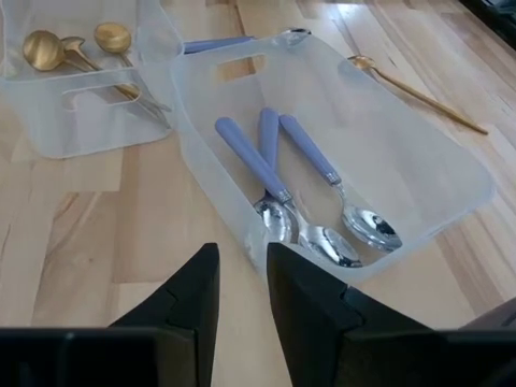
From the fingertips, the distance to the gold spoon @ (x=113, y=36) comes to 0.36 metres.
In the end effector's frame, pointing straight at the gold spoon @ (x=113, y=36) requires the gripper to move up.
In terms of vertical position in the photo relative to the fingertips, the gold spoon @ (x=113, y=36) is further up.
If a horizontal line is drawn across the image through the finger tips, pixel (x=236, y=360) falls below it.
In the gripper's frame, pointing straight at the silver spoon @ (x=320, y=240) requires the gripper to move down.
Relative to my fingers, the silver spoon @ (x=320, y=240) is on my right.
